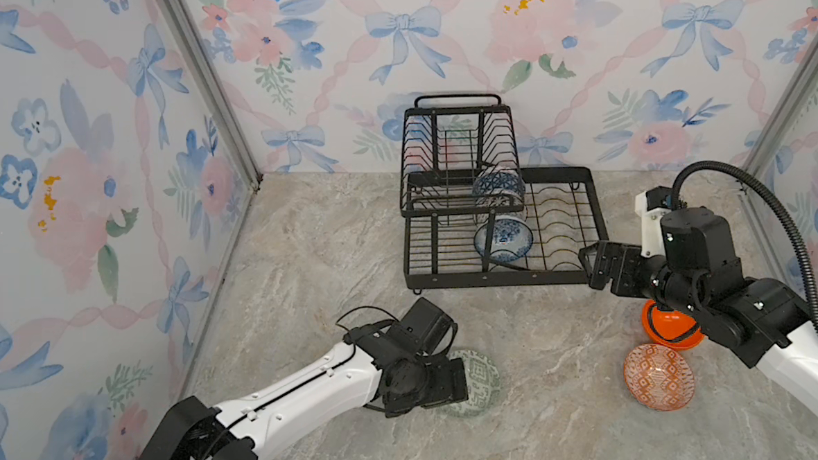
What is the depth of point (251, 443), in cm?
44.6
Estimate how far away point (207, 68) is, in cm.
100.9
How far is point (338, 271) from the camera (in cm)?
106.3
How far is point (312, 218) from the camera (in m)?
1.148
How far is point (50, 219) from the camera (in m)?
0.647
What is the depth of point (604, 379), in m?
0.918
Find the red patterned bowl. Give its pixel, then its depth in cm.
(658, 375), 90.4 cm
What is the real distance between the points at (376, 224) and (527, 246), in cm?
34.2
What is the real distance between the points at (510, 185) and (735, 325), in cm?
68.5
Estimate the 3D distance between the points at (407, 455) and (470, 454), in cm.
10.1
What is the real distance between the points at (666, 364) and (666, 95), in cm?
55.9
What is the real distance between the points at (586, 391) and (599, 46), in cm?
64.9
